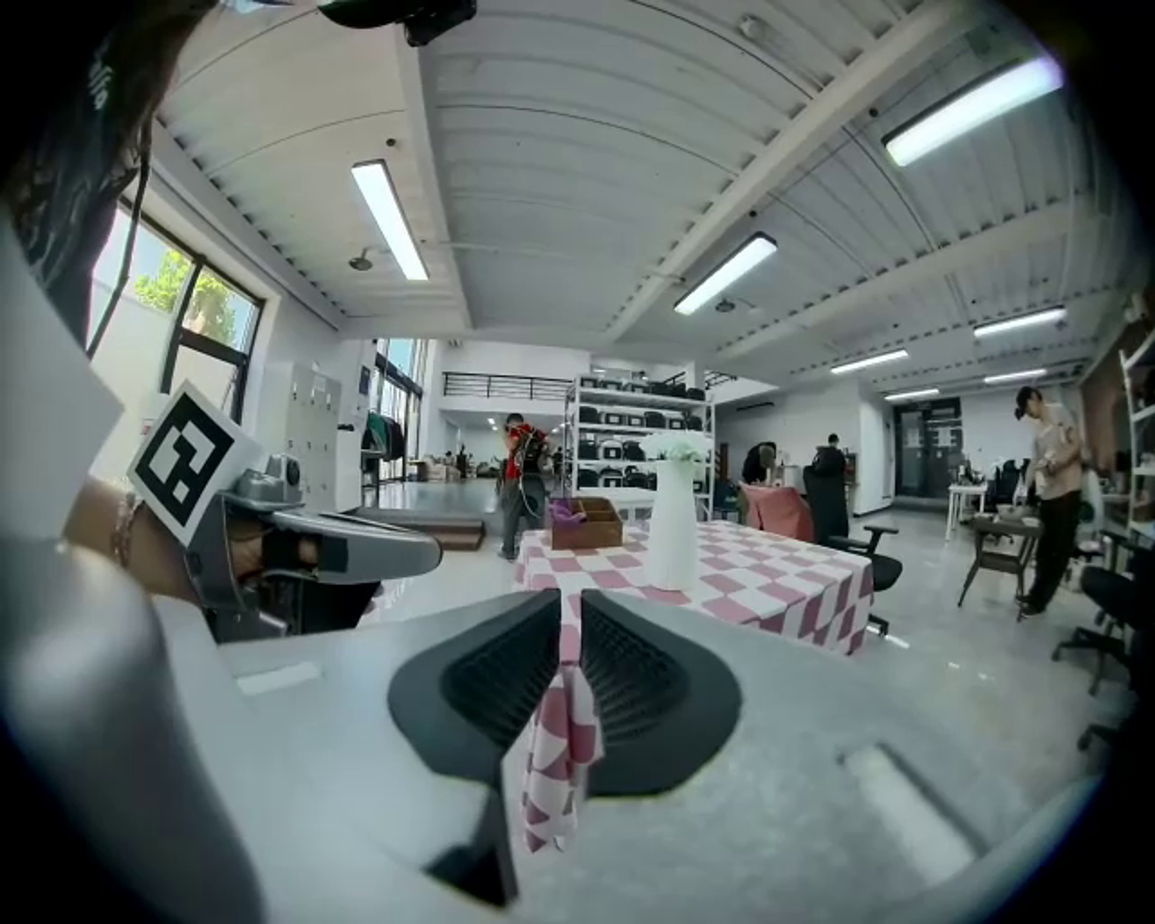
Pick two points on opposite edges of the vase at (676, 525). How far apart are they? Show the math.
Real size ~ 8.1 cm
Edges: (649, 524), (694, 526)
Apparent size = sqrt((694 - 649)**2 + (526 - 524)**2) = 45 px
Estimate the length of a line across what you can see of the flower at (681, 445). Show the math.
Real size ~ 12.7 cm
Edges: (641, 442), (711, 448)
Apparent size = sqrt((711 - 641)**2 + (448 - 442)**2) = 70 px
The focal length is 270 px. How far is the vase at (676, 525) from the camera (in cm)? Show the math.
Depth = focal length * real size / apparent size = 270 * 8.1 / 45 = 48.6 cm
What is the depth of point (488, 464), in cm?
487.3
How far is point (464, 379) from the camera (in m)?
4.567
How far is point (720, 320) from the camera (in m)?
3.057
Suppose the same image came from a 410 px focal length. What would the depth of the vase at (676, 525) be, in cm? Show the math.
Depth = focal length * real size / apparent size = 410 * 8.1 / 45 = 73.8 cm
